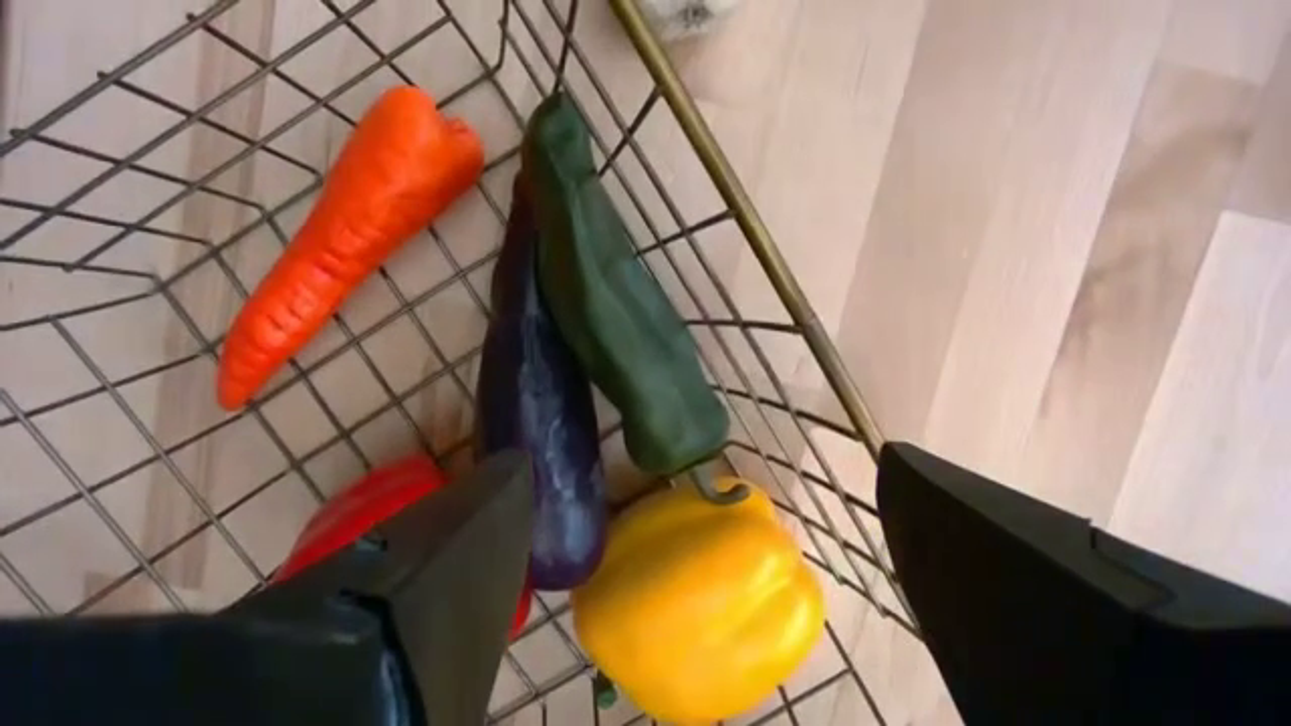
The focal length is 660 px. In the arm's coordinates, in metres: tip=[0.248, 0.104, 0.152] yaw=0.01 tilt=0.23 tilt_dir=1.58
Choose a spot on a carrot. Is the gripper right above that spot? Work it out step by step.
Carrot: at (331, 212)
Where the gripper would land: (680, 383)
Error right in the picture: about -0.117 m
Error up in the picture: about 0.055 m
Picture right, in the arm's axes = (cos(yaw), sin(yaw)) = (cos(0.01), sin(0.01)) = (1.000, 0.010)
Picture up, in the arm's axes = (-sin(yaw), cos(yaw)) = (-0.010, 1.000)
Move = error right * picture right + error up * picture up = -0.117 * (1.000, 0.010) + 0.055 * (-0.010, 1.000) = (-0.118, 0.054) m
Goal = tip + move = (0.248, 0.104) + (-0.118, 0.054) = (0.130, 0.158) m
Distance to move = sqrt((-0.118)^2 + 0.054^2) = 0.130 m
Lined up (within 0.02 m)? 0.130 >= 0.02, so no
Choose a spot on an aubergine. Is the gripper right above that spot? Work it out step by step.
Aubergine: at (539, 436)
Where the gripper would land: (680, 383)
Error right in the picture: about -0.044 m
Error up in the picture: about -0.016 m
Picture right, in the arm's axes = (cos(yaw), sin(yaw)) = (cos(0.01), sin(0.01)) = (1.000, 0.010)
Picture up, in the arm's axes = (-sin(yaw), cos(yaw)) = (-0.010, 1.000)
Move = error right * picture right + error up * picture up = -0.044 * (1.000, 0.010) + (-0.016) * (-0.010, 1.000) = (-0.044, -0.016) m
Goal = tip + move = (0.248, 0.104) + (-0.044, -0.016) = (0.204, 0.088) m
Distance to move = sqrt((-0.044)^2 + (-0.016)^2) = 0.047 m
Lined up (within 0.02 m)? 0.047 >= 0.02, so no
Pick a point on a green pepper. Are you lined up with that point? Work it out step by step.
Green pepper: at (614, 321)
Where the gripper would land: (680, 383)
Error right in the picture: about -0.021 m
Error up in the picture: about 0.020 m
Picture right, in the arm's axes = (cos(yaw), sin(yaw)) = (cos(0.01), sin(0.01)) = (1.000, 0.010)
Picture up, in the arm's axes = (-sin(yaw), cos(yaw)) = (-0.010, 1.000)
Move = error right * picture right + error up * picture up = -0.021 * (1.000, 0.010) + 0.020 * (-0.010, 1.000) = (-0.021, 0.020) m
Goal = tip + move = (0.248, 0.104) + (-0.021, 0.020) = (0.227, 0.124) m
Distance to move = sqrt((-0.021)^2 + 0.020^2) = 0.029 m
Lined up (within 0.02 m)? 0.029 >= 0.02, so no
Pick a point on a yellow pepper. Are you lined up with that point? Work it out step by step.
Yellow pepper: at (694, 603)
Where the gripper would land: (680, 383)
Error right in the picture: about 0.005 m
Error up in the picture: about -0.068 m
Picture right, in the arm's axes = (cos(yaw), sin(yaw)) = (cos(0.01), sin(0.01)) = (1.000, 0.010)
Picture up, in the arm's axes = (-sin(yaw), cos(yaw)) = (-0.010, 1.000)
Move = error right * picture right + error up * picture up = 0.005 * (1.000, 0.010) + (-0.068) * (-0.010, 1.000) = (0.006, -0.068) m
Goal = tip + move = (0.248, 0.104) + (0.006, -0.068) = (0.254, 0.036) m
Distance to move = sqrt(0.006^2 + (-0.068)^2) = 0.068 m
Lined up (within 0.02 m)? 0.068 >= 0.02, so no
